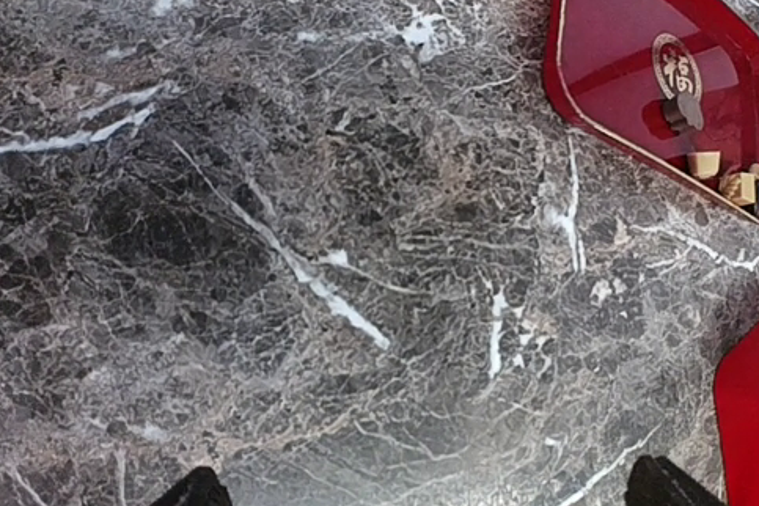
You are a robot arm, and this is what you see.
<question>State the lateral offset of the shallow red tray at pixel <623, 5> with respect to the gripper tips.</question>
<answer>right: 0.126 meters</answer>
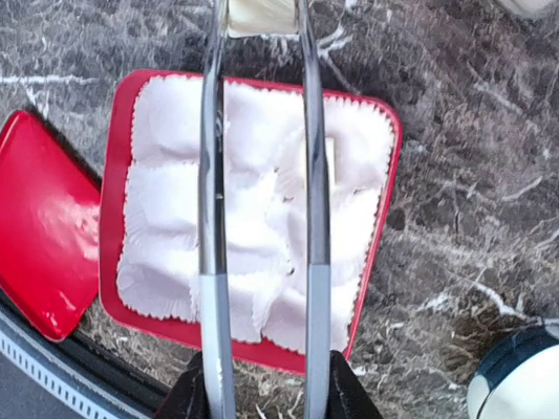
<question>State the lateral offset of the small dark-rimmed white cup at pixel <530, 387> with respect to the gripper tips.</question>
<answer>right: 0.194 meters</answer>
